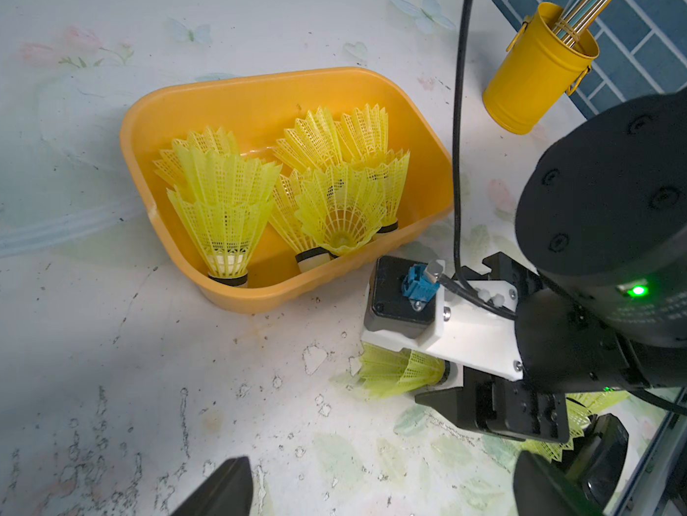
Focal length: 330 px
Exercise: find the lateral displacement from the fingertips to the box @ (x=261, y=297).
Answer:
7.4 centimetres to the left.
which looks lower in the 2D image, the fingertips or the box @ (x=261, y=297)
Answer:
The fingertips.
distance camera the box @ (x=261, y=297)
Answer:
20.2 centimetres.
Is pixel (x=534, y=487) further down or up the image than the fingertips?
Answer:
Down.
